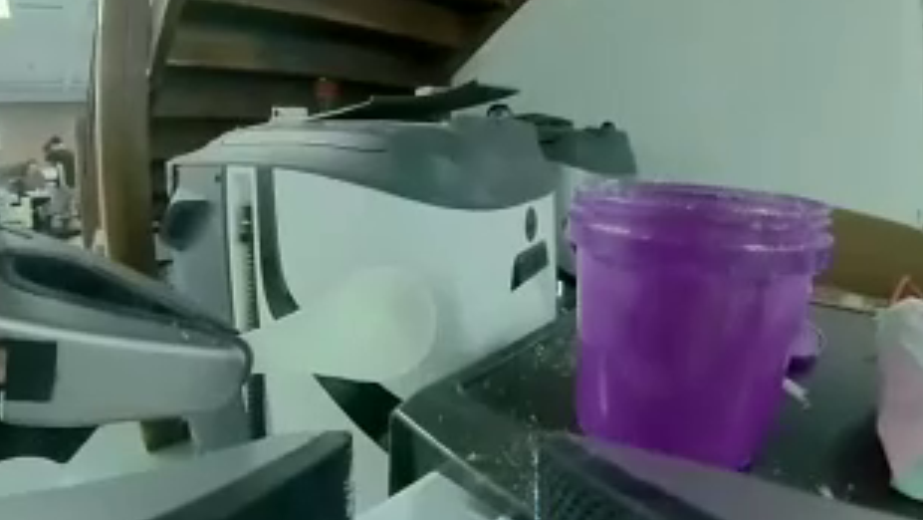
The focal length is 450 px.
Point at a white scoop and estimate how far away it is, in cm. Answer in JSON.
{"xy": [374, 327], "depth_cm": 17.4}
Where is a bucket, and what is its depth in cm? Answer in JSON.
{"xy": [694, 279], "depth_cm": 21.1}
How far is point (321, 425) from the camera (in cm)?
61.1
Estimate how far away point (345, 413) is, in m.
0.59
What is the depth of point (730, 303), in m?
0.21
